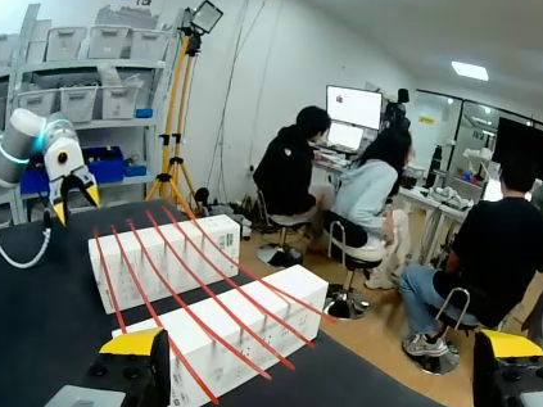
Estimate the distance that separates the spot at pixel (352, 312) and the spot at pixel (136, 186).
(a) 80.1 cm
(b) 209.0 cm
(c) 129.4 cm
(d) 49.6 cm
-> b
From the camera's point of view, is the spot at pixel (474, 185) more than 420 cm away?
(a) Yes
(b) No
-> b
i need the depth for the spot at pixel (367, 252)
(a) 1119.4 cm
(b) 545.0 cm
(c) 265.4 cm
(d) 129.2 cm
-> d
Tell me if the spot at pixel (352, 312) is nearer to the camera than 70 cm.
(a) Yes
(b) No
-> b
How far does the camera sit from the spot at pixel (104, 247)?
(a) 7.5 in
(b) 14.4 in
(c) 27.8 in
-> b
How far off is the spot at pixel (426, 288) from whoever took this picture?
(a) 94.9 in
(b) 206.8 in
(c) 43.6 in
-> c
